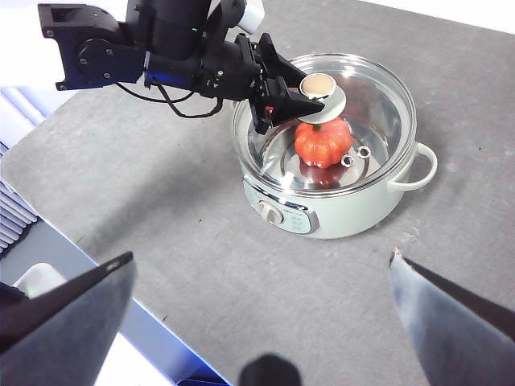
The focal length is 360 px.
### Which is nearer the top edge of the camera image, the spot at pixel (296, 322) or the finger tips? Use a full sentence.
The finger tips are nearer the top of the camera image than the spot at pixel (296, 322).

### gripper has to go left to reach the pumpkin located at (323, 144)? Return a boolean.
False

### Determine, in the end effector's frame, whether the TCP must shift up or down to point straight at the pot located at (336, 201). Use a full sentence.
In the end effector's frame, pointing straight at the pot located at (336, 201) requires the gripper to move down.

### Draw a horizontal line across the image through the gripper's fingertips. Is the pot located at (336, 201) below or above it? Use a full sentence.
The pot located at (336, 201) appears above the gripper's fingertips in the image.

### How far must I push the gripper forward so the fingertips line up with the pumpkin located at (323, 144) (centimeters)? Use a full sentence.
Depth-wise, along the approach, the pumpkin located at (323, 144) lies in front of the fingers by 38.0cm.

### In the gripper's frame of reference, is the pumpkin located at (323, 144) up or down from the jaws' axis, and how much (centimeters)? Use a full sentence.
In the tool frame, the vertical correction needed to align with the pumpkin located at (323, 144) is 4.9cm down.

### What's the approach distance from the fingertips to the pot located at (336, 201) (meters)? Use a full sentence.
Measured along the approach axis, the fingertips are short of the pot located at (336, 201) by 0.282m.

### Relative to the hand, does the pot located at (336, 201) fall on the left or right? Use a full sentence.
To reach the pot located at (336, 201), the hand has to go right.

